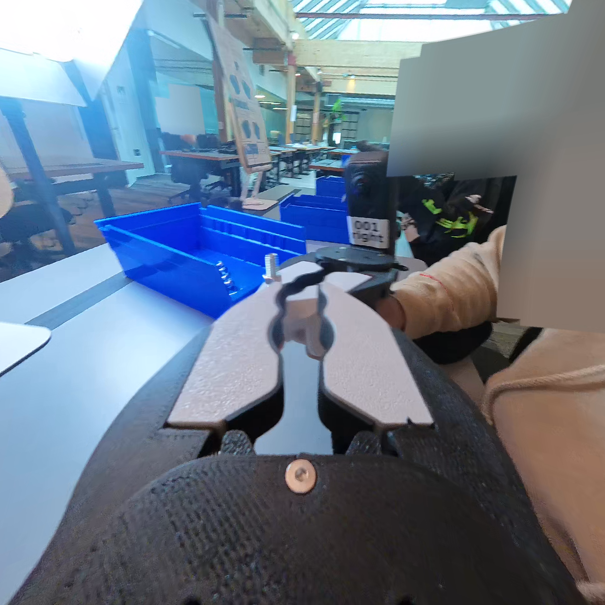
I want to know how far pixel [233, 240] is from the camera.
(A) 1175 mm (B) 554 mm
Answer: B
how far away is pixel [387, 348] from the camera in this shot
(A) 152 mm (B) 49 mm (C) 28 mm (D) 86 mm
Answer: D
Pixel [66, 134] or pixel [472, 22], farther from camera?
(A) pixel [472, 22] (B) pixel [66, 134]
Answer: A
I'd like the distance from the camera to pixel [392, 280].
(A) 404 mm (B) 192 mm (C) 279 mm
Answer: B
Going by depth from the camera, is pixel [137, 81] the nearer one relative to pixel [153, 221]?
(A) No (B) Yes
Answer: A
How far is pixel [392, 280] away from pixel [472, 22]?
(A) 6766 mm (B) 31828 mm (C) 14675 mm (D) 69029 mm
Answer: A
